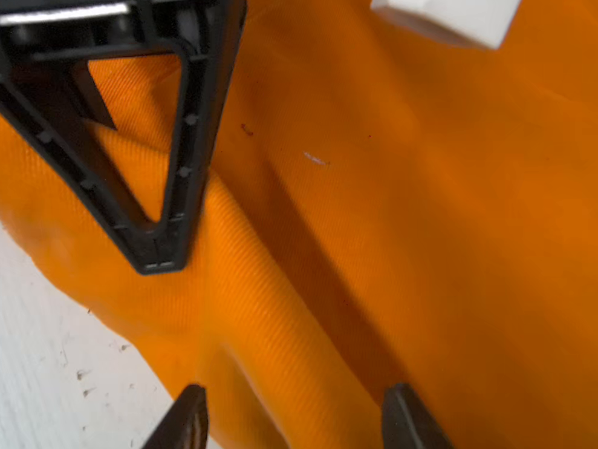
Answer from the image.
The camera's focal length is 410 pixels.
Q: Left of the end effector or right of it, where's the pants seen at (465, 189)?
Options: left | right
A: right
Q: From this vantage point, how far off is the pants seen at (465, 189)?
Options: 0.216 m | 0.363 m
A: 0.216 m
